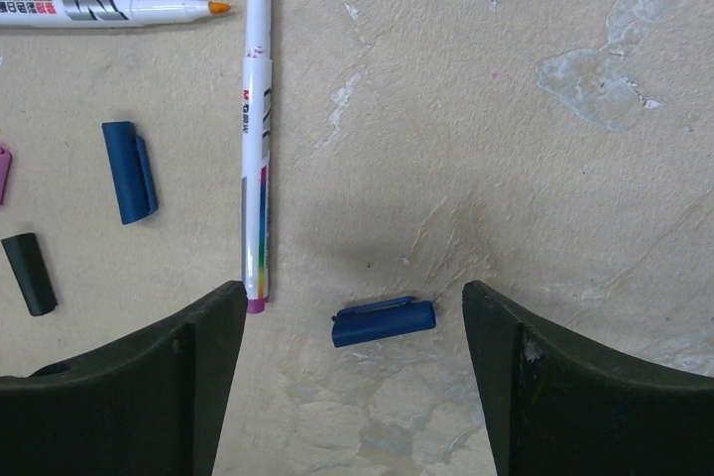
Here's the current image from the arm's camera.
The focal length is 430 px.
In which lateral direction, left or right, does the white pen near (258, 24) sit relative to the gripper? Tell me briefly.
=> The white pen near (258, 24)? left.
Moving forward 0.03 m along where it's aimed, does the hand stay short of the white pen near (258, 24)? Write 1 for yes and 0 for no.
=> 1
